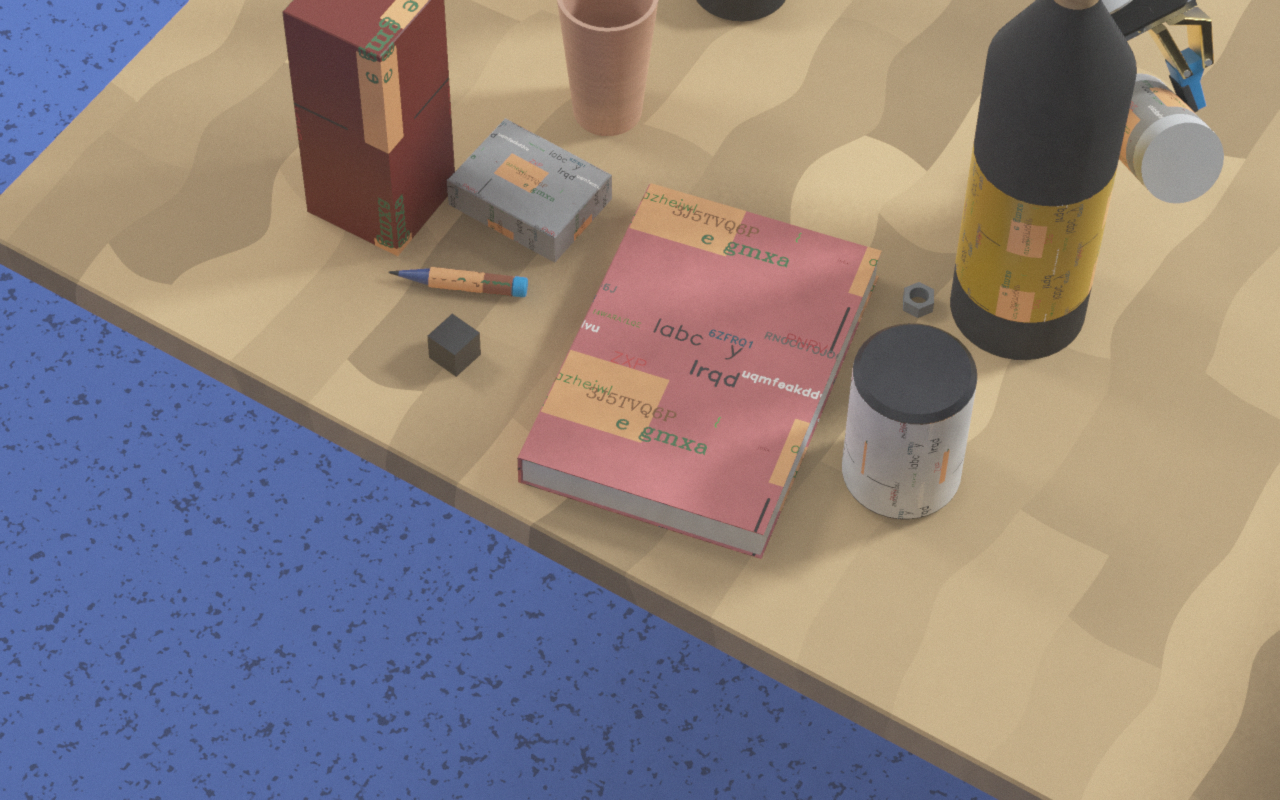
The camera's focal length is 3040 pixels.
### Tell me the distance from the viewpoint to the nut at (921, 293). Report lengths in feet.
About 6.5 ft

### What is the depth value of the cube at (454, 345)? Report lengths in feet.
About 6.3 ft

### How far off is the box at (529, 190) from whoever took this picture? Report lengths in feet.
About 6.5 ft

